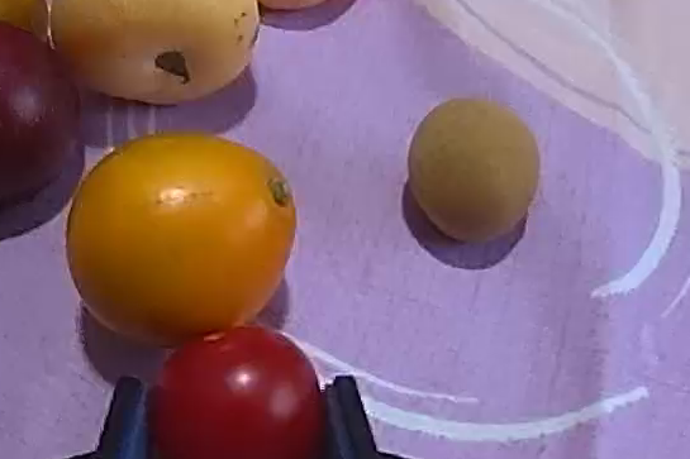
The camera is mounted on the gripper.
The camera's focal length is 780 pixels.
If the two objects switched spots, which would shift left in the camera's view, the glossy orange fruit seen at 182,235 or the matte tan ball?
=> the matte tan ball
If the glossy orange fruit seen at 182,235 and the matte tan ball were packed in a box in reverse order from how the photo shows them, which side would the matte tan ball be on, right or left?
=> left
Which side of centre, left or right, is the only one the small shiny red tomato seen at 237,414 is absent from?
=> right
